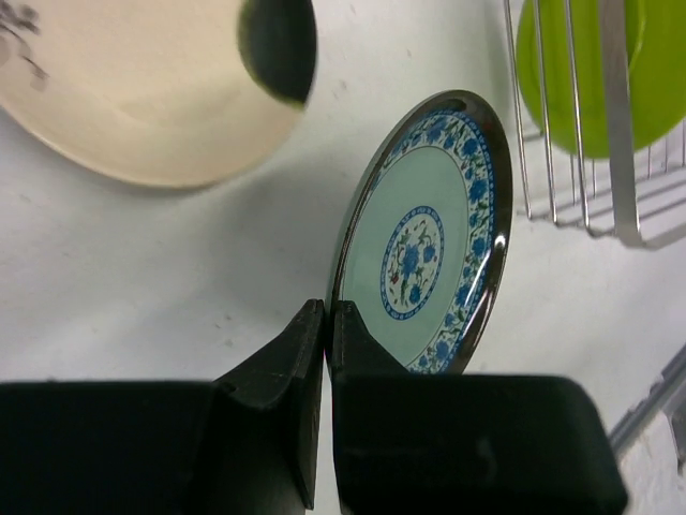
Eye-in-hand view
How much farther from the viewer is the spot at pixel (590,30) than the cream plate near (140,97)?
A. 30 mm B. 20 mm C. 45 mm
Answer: C
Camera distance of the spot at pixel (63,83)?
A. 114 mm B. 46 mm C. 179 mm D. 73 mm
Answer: C
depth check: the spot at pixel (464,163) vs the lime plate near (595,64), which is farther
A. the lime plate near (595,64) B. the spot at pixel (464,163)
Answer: A
